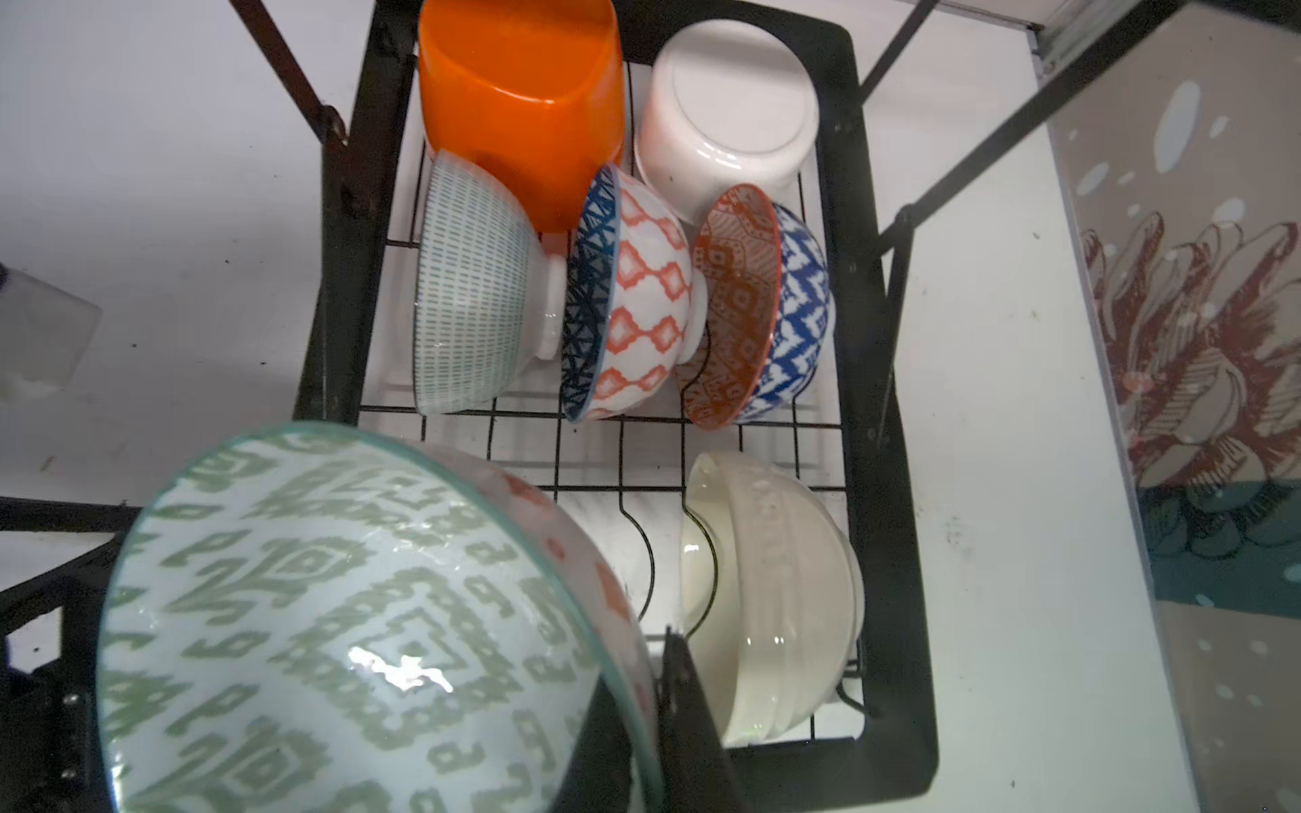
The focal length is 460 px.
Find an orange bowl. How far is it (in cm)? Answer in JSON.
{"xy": [520, 106], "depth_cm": 20.3}
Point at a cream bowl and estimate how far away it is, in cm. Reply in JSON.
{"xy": [781, 598], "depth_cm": 16.1}
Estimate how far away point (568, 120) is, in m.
0.21
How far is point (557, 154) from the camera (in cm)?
21.9
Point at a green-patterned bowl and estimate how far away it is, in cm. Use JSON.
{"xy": [337, 634], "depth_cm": 11.7}
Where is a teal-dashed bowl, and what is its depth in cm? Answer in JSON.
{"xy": [471, 295], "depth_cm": 17.0}
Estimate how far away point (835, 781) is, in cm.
21.4
